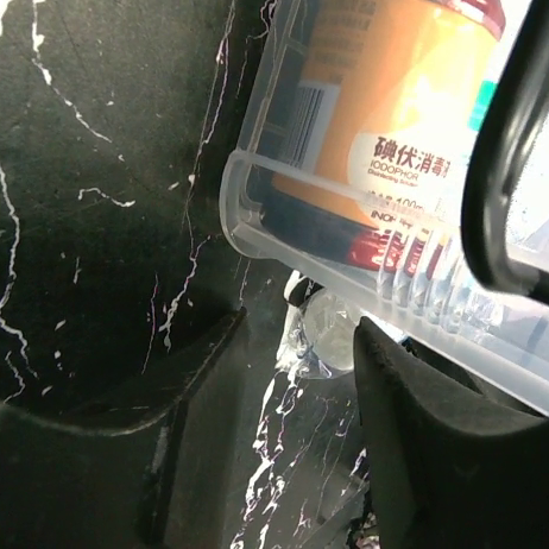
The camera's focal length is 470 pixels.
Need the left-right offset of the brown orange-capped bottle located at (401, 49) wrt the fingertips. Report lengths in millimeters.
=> It comes to 21 mm right.
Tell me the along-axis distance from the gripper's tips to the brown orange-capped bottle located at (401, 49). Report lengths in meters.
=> 0.013 m along the approach axis.
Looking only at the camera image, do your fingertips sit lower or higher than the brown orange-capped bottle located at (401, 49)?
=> The fingertips are lower in the camera image.
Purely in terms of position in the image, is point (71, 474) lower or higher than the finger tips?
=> In the image, point (71, 474) appears lower than the finger tips.
